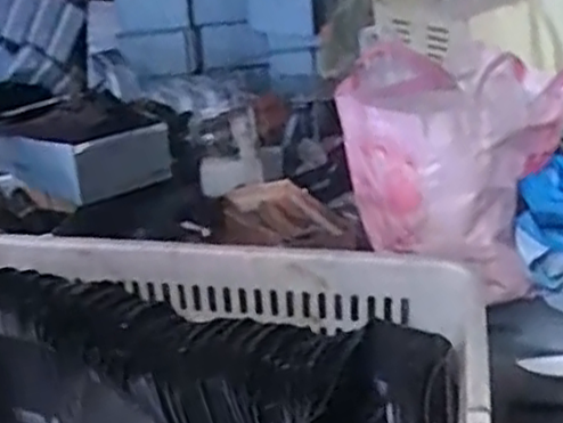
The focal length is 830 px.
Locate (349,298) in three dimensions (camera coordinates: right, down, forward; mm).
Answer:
(65, 83, 791)

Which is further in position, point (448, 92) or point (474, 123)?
point (448, 92)

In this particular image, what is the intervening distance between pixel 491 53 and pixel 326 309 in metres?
0.45

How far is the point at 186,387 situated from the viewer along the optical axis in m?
0.72

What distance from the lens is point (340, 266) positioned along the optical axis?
2.582 ft

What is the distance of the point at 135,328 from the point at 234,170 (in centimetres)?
74.2

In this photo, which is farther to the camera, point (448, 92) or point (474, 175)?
point (448, 92)

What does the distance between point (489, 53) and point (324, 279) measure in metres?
0.45

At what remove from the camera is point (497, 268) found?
39.79 inches

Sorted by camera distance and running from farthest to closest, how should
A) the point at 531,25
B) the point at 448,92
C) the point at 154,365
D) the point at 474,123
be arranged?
1. the point at 531,25
2. the point at 448,92
3. the point at 474,123
4. the point at 154,365

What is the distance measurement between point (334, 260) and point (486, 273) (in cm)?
29.7

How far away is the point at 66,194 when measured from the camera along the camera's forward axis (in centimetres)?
146.3

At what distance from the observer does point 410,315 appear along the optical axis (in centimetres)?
79.3

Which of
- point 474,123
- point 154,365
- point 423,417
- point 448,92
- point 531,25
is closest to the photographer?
point 423,417

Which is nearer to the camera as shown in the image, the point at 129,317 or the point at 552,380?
the point at 129,317

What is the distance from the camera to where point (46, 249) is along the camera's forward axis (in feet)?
2.80

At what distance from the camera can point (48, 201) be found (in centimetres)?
147.2

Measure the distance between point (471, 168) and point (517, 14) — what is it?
400mm

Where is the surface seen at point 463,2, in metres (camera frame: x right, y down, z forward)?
(0.290, -0.332, 1.347)

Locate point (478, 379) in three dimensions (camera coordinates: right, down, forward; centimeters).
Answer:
(14.6, 12.4, 61.6)

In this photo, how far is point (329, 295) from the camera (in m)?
0.80

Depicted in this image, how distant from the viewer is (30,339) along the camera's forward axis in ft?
2.31

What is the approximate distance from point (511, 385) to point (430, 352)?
416 millimetres
